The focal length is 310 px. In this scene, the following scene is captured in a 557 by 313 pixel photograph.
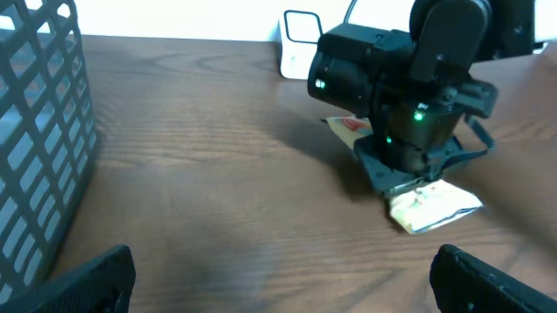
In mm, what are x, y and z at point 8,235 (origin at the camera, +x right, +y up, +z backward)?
(-172, -50, -194)

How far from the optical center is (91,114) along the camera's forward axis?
33.3 cm

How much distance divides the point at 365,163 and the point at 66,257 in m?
0.304

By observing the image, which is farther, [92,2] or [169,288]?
[92,2]

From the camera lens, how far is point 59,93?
0.812 ft

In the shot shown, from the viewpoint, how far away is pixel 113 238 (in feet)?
0.995

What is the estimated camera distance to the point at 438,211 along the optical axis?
0.358 m

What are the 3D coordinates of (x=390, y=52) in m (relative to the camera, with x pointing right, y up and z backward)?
(0.085, 0.080, -0.233)

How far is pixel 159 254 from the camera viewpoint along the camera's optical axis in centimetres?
30.1

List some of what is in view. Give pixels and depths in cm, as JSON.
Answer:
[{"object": "packet", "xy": [433, 204], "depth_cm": 36.4}]

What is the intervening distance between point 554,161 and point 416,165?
0.408 metres

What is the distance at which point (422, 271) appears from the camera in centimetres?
33.9

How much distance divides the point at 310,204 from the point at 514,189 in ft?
1.062

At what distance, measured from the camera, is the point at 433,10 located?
18.6cm

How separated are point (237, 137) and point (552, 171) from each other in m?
0.518

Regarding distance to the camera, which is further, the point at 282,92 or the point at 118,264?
the point at 282,92

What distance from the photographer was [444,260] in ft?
0.292

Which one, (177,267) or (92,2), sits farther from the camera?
(92,2)
